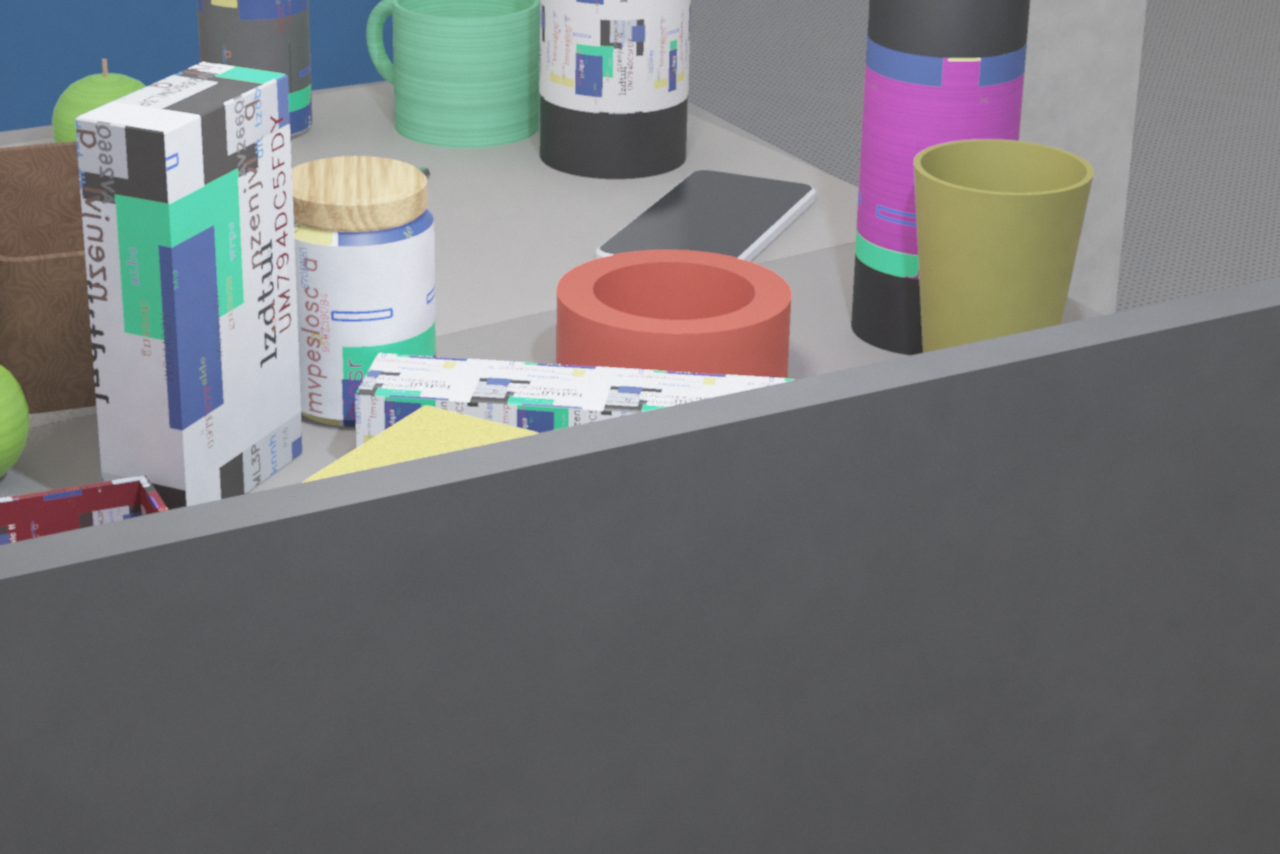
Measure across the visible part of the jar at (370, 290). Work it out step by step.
True size ≈ 6.2 cm
Edges: (296, 293), (434, 288)
Apparent size = √((434 − 296)² + (293 − 288)²) = 138 px
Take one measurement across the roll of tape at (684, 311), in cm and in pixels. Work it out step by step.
True size ≈ 10.7 cm
Edges: (556, 303), (790, 318)
Apparent size = √((790 − 556)² + (318 − 303)²) = 234 px
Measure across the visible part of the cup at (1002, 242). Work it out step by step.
True size ≈ 7.2 cm
Edges: (918, 247), (1079, 239)
Apparent size = √((1079 − 918)² + (247 − 239)²) = 161 px
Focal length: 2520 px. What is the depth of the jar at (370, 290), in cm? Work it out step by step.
Depth = focal length × true size / apparent size = 2520 × 6.2 / 138 = 113.2 cm
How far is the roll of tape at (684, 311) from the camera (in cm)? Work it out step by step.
Depth = focal length × true size / apparent size = 2520 × 10.7 / 234 = 115.2 cm
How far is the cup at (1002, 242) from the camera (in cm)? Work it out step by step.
Depth = focal length × true size / apparent size = 2520 × 7.2 / 161 = 112.7 cm
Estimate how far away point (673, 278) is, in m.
1.21
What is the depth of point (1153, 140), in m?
3.75
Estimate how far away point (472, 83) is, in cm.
150.7
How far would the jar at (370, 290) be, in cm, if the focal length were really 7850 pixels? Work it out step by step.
Depth = focal length × true size / apparent size = 7850 × 6.2 / 138 = 352.7 cm
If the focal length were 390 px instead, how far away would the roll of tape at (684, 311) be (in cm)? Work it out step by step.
Depth = focal length × true size / apparent size = 390 × 10.7 / 234 = 17.8 cm
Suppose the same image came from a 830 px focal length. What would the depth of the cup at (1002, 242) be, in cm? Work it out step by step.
Depth = focal length × true size / apparent size = 830 × 7.2 / 161 = 37.1 cm
